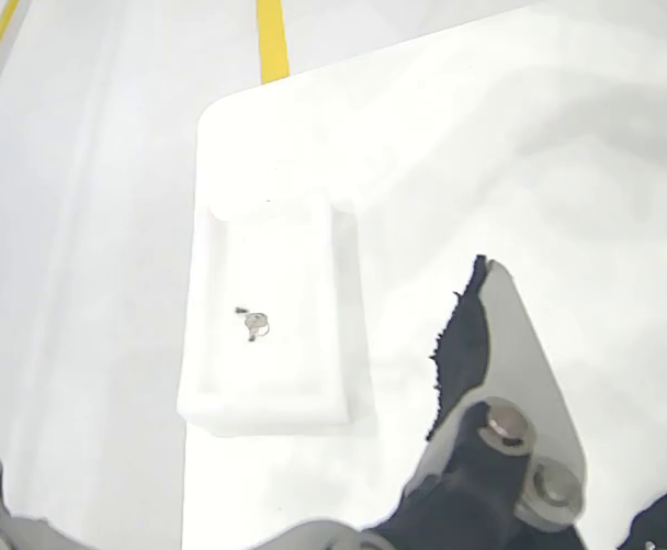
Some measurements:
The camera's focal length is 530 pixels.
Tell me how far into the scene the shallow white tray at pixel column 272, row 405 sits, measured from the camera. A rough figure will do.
50 cm, roughly.

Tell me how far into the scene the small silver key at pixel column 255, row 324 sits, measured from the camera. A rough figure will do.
58 cm, roughly.

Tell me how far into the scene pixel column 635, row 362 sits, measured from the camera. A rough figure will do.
52 cm, roughly.

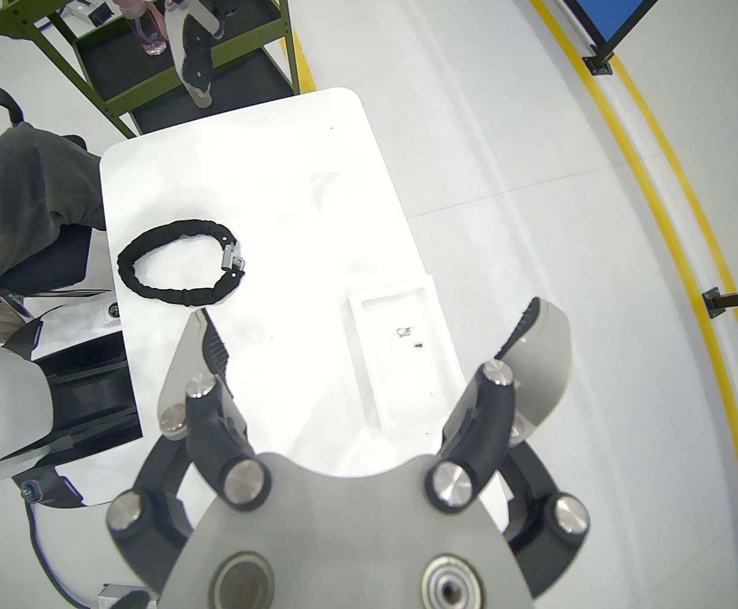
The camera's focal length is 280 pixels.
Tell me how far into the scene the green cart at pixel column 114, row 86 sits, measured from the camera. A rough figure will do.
76 cm, roughly.

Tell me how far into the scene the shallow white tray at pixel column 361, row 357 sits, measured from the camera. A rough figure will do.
53 cm, roughly.

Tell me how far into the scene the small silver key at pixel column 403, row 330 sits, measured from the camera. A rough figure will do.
52 cm, roughly.

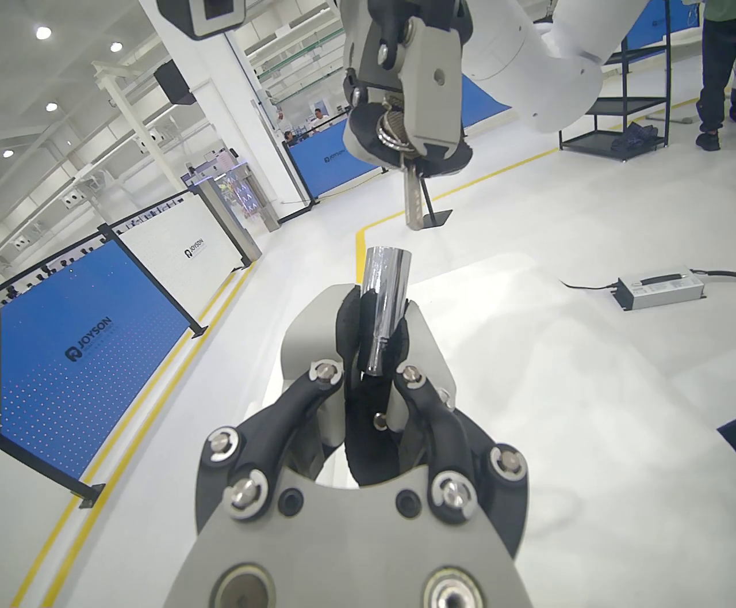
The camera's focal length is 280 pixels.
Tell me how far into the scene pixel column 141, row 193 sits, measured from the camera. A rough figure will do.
486 cm, roughly.

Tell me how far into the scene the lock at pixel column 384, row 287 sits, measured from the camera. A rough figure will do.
10 cm, roughly.

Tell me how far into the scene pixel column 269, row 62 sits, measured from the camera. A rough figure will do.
488 cm, roughly.

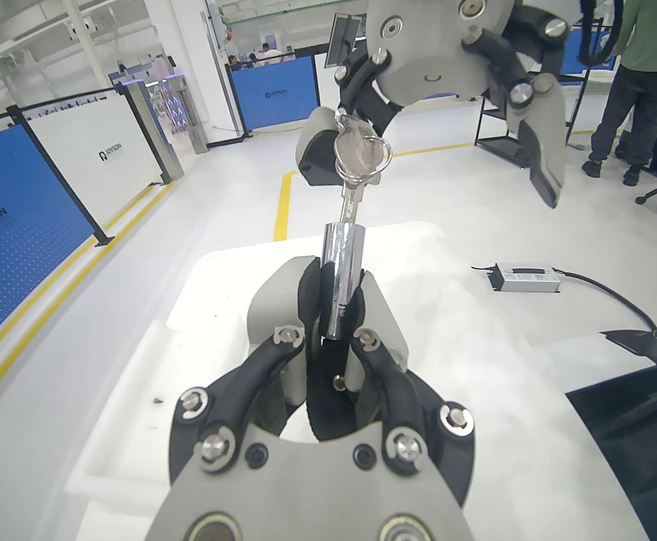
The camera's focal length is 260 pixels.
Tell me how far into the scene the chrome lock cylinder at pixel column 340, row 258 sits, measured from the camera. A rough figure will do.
11 cm, roughly.

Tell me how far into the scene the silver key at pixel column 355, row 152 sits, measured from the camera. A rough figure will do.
13 cm, roughly.

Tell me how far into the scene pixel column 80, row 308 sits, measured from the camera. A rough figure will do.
151 cm, roughly.

